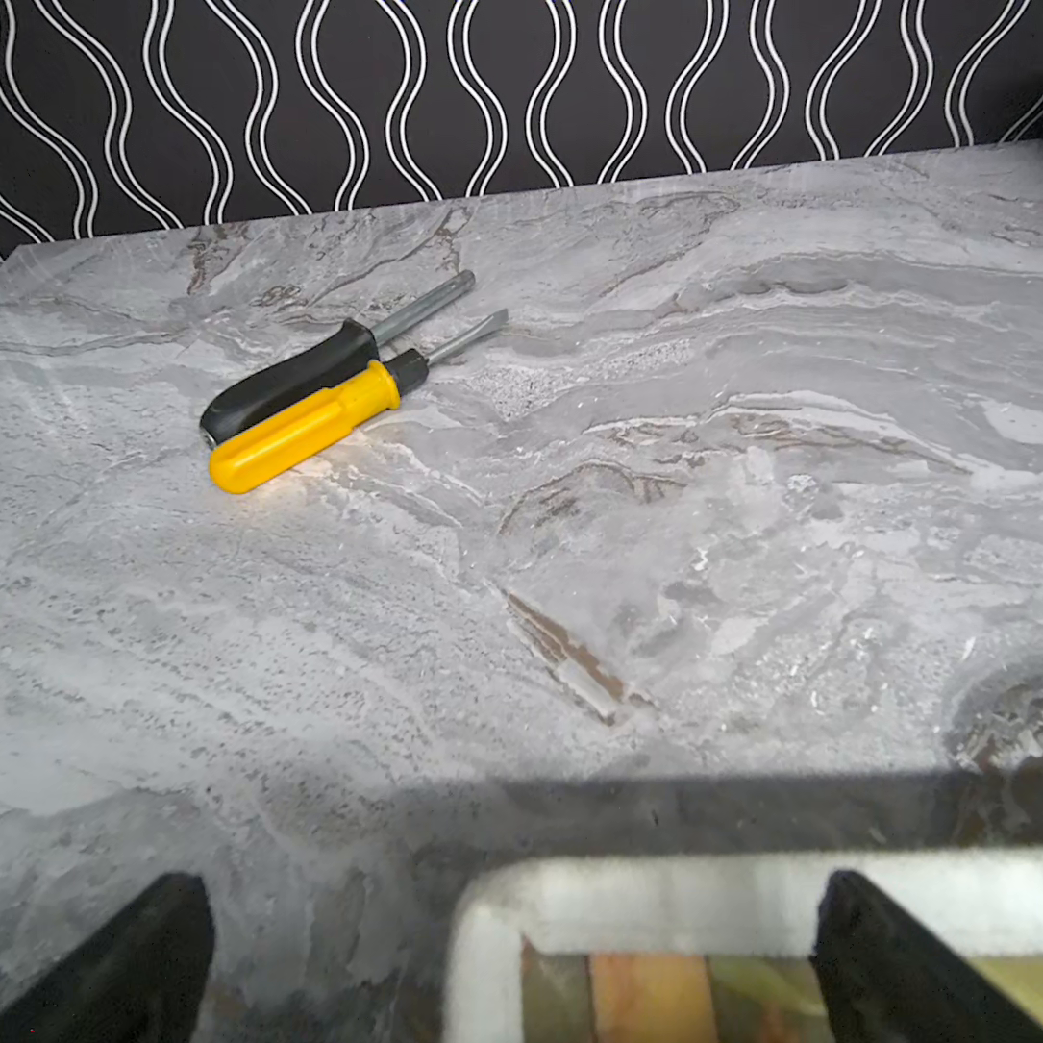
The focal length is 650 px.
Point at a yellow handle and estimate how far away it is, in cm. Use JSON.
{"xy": [286, 438], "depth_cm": 23.6}
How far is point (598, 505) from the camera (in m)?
0.221
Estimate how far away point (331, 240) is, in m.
0.356
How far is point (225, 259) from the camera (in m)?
0.352
